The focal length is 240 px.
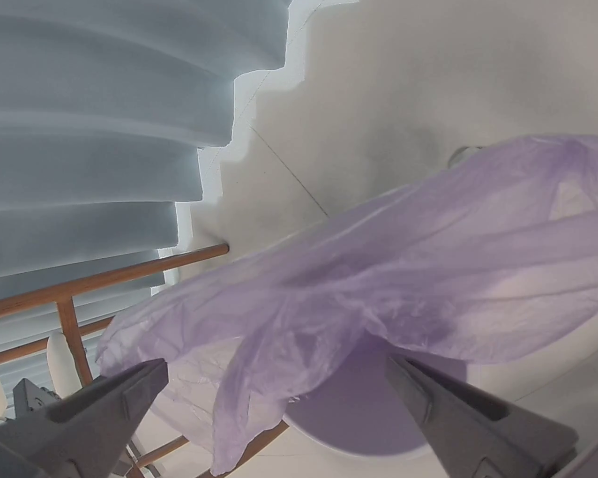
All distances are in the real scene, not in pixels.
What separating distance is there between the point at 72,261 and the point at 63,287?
0.715ft

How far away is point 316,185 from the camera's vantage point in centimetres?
45.5

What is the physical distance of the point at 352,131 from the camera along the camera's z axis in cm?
40.4

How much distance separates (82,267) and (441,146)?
0.868 metres

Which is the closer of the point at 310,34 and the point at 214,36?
the point at 214,36

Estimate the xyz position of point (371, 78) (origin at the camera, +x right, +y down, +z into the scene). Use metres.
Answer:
(0.128, -0.274, 0.371)

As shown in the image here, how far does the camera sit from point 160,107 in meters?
0.352

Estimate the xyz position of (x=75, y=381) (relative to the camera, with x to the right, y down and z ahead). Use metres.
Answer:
(-0.313, 0.201, 0.228)

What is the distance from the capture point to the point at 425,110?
333 millimetres

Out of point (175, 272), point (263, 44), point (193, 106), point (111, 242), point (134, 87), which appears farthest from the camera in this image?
point (175, 272)

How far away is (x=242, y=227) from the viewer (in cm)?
57.2

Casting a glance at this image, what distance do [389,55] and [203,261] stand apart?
2.141 ft

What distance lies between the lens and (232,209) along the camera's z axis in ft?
1.923

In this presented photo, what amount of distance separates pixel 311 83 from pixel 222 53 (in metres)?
0.179

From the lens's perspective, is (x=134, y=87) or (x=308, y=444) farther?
(x=308, y=444)

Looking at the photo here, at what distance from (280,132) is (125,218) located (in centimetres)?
45.5

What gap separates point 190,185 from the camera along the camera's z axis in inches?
22.57

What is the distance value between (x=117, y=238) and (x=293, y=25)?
0.664 m

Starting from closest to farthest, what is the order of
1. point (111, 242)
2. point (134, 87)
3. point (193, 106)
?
1. point (134, 87)
2. point (193, 106)
3. point (111, 242)

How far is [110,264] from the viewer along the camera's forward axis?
598mm

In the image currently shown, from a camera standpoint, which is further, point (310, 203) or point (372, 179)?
point (310, 203)

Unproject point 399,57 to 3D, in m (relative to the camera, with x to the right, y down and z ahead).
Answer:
(0.171, -0.301, 0.340)

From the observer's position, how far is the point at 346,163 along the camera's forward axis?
1.367 ft
